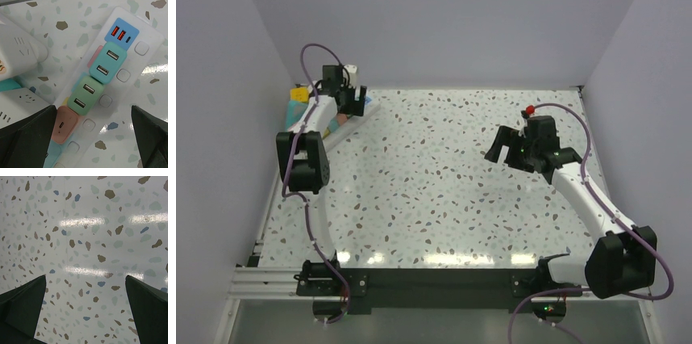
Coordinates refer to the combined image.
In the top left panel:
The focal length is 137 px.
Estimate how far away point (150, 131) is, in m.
0.093
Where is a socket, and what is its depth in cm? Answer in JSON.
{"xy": [117, 90], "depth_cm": 18.5}
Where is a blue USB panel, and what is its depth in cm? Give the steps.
Position in the image: (121, 34)
Endpoints: (111, 28), (132, 42)
Size in the image = √((132 − 111)² + (42 − 28)²) = 25 px
Real size ≈ 3.3 cm
Distance from the camera = focal length × real size ÷ size in the image = 137 × 3.3 ÷ 25 = 18.1 cm
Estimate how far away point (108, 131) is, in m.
0.221
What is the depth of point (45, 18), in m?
0.213
